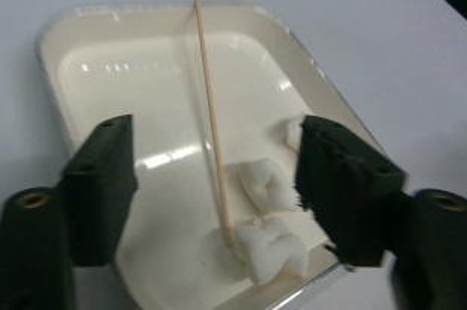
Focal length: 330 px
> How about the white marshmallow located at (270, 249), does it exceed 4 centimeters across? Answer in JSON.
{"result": false}
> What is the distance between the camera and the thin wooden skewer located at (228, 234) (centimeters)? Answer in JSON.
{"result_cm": 13.7}
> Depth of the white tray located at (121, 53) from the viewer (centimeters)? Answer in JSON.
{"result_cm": 17.4}
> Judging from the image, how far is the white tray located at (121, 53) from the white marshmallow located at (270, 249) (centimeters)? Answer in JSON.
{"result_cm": 12.0}
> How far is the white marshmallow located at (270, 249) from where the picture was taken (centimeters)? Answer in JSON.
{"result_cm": 12.1}
